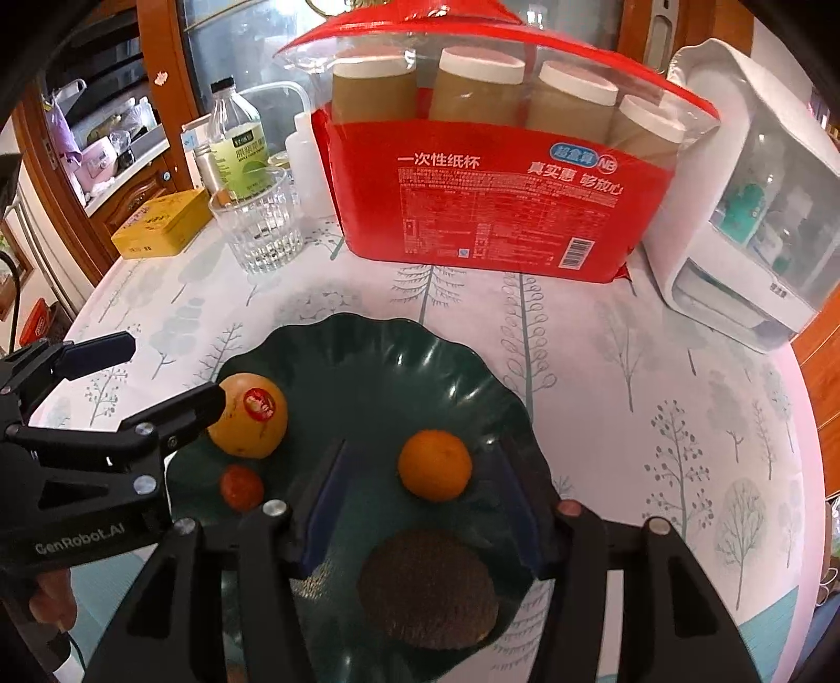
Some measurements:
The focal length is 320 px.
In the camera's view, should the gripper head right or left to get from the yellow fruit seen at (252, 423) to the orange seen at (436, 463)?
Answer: right
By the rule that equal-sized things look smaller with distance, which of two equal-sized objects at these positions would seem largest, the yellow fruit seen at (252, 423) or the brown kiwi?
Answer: the brown kiwi
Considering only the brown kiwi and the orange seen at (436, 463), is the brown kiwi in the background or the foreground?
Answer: the foreground
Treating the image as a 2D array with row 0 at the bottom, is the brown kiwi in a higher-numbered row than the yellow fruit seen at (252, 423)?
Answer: no
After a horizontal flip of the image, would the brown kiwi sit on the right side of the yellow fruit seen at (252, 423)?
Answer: no
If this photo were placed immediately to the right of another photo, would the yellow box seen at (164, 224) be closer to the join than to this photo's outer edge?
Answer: yes
